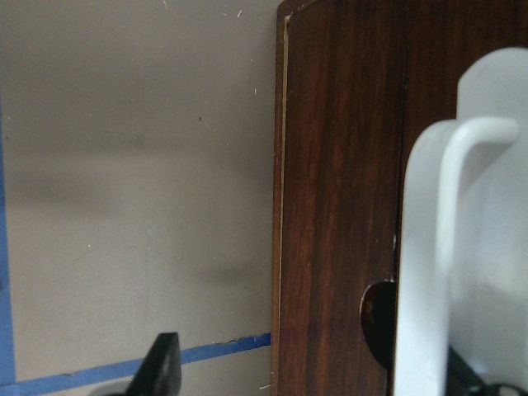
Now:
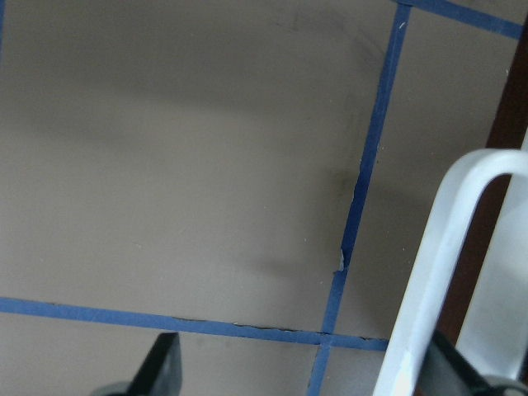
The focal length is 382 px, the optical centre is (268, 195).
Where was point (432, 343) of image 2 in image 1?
on the gripper
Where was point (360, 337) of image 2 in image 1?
[64, 374]
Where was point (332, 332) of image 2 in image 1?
[15, 381]
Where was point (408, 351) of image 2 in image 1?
moved
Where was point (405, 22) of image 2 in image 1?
out of view
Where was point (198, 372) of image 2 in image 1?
out of view
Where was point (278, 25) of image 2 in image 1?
out of view
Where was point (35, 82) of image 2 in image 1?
out of view
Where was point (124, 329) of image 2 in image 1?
out of view
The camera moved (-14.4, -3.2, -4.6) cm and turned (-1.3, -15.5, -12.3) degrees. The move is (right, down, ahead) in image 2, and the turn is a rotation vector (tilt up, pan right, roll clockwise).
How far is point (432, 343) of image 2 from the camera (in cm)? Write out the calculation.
Match in image 1: it moves with the camera, so can't triangulate
Depth by eye: about 13.2 cm
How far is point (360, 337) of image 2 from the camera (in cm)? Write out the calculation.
Match in image 1: (64, 374)
Lens distortion: small
With the camera's turn undone = (64, 374) rotated by (1.3, 15.5, 12.3) degrees = (156, 314)
Disparity in x = 156 - 360 = -204 px
Pixels from centre = 156 - 268 = -112 px
Depth = (focal length * move right - pixels from centre * move ahead) / disparity = (382 * (-14.4) - (-112) * (-4.6)) / (-204) = (-5500.8 - 515.2) / (-204) = -6016 / (-204) = 29.5 cm
